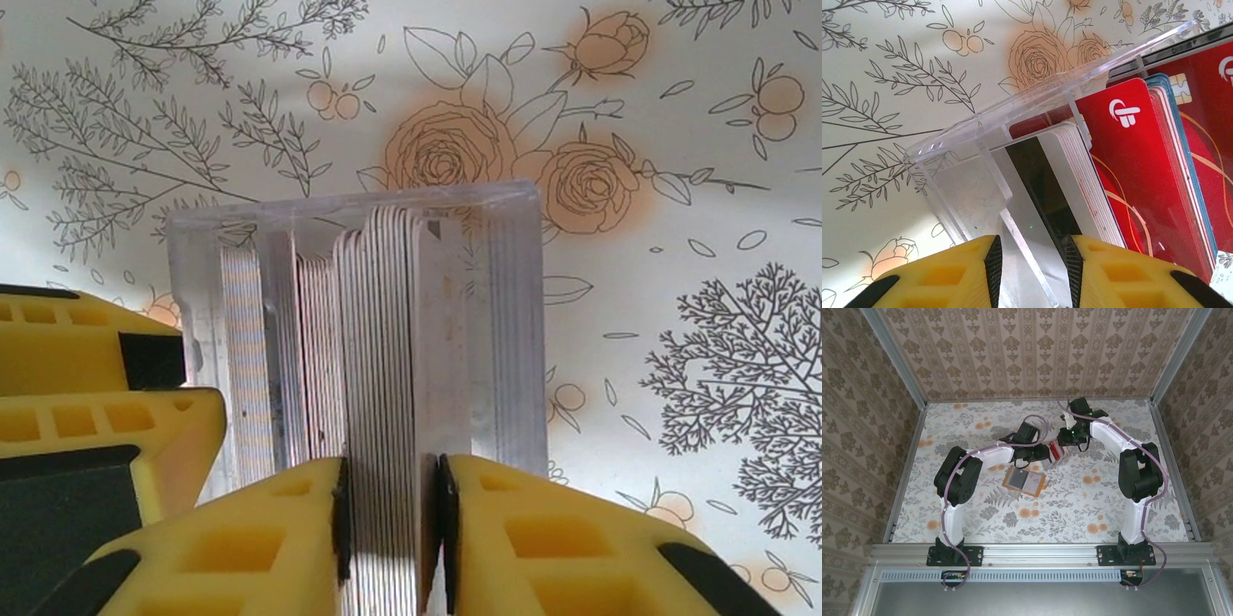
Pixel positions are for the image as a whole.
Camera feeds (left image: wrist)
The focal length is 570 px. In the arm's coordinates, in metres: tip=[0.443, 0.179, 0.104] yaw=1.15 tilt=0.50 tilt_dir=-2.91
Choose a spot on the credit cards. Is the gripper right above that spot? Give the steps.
Credit cards: at (387, 324)
Where the gripper would land: (395, 482)
Gap right in the image ≈ 0.001 m
Gap up in the image ≈ 0.027 m
Image right, in the arm's axes = (cos(yaw), sin(yaw)) = (cos(1.15), sin(1.15)) = (0.408, 0.913)
Image up, in the arm's axes = (-sin(yaw), cos(yaw)) = (-0.913, 0.408)
Move = gap right × image right + gap up × image up = 0.001 × (0.408, 0.913) + 0.027 × (-0.913, 0.408) = (-0.024, 0.012) m
Target = tip + move = (0.443, 0.179) + (-0.024, 0.012) = (0.419, 0.191) m
Length of the move = √((-0.024)² + 0.012²) = 0.027 m
Lined up (within 0.02 m)? 0.027 ≥ 0.02, so no
